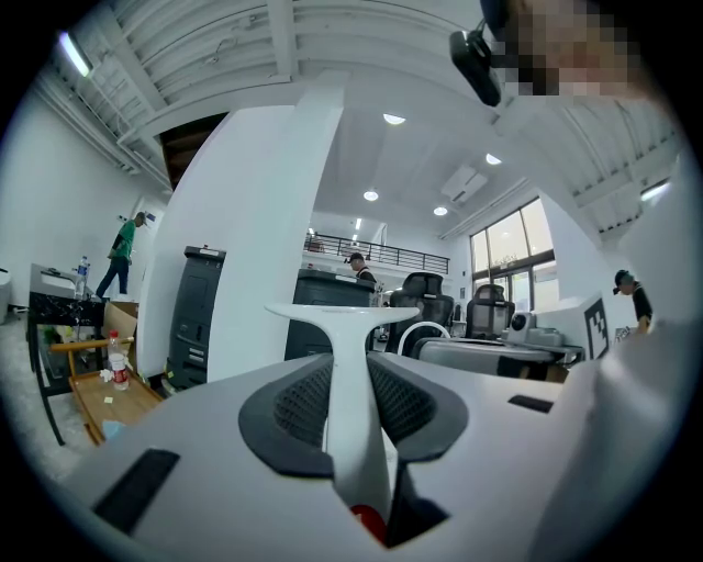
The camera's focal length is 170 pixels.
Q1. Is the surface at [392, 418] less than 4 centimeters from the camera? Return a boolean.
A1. false

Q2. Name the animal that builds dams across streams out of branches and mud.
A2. The beaver

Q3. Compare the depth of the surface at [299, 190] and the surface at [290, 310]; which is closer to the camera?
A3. the surface at [290, 310]

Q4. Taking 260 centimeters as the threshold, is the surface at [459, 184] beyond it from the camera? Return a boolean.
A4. true

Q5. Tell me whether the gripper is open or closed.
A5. Closed around an object

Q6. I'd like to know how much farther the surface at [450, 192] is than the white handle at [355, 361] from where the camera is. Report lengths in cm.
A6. ~486 centimeters

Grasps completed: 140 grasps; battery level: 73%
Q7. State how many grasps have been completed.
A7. 140 grasps have been completed.

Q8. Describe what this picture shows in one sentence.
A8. A fisheye view from a gripper shows a white T-shaped object between dark gripper pads, in a bright white room with office chairs, a pillar and several people in the background.

